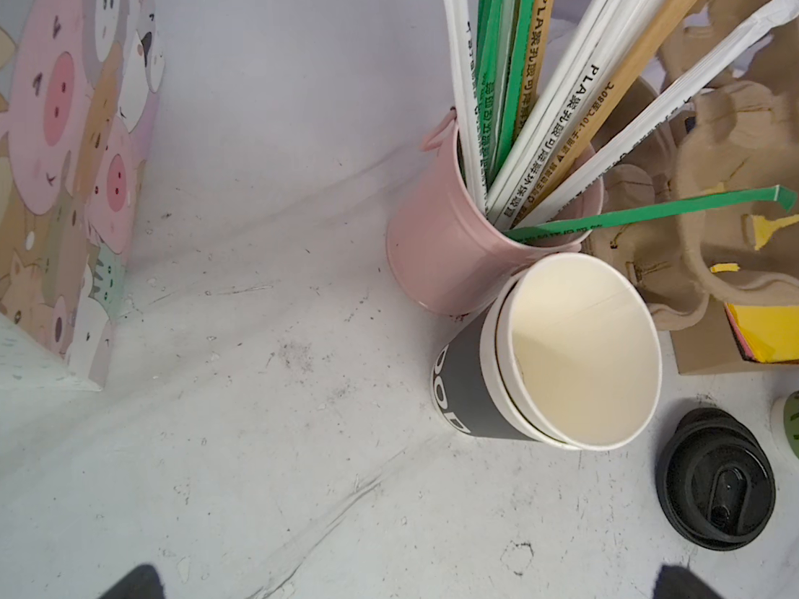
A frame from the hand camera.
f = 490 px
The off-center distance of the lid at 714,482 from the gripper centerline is 22 centimetres right.
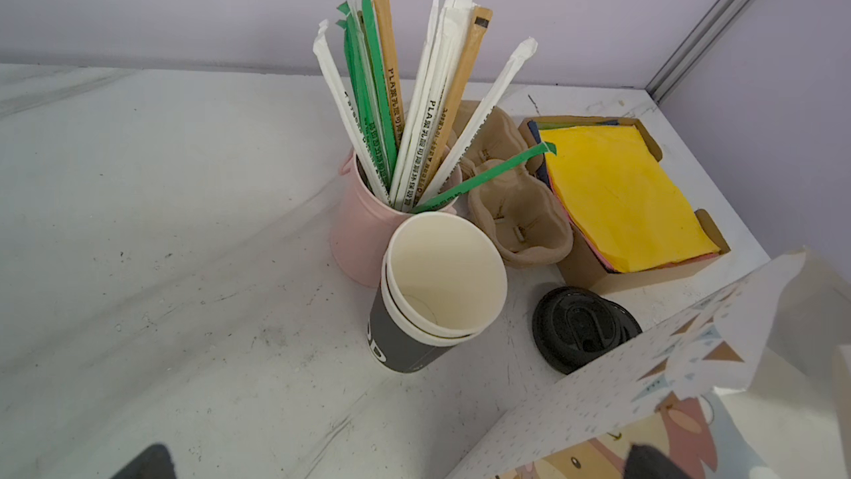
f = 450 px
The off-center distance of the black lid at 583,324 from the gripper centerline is 17 centimetres right.
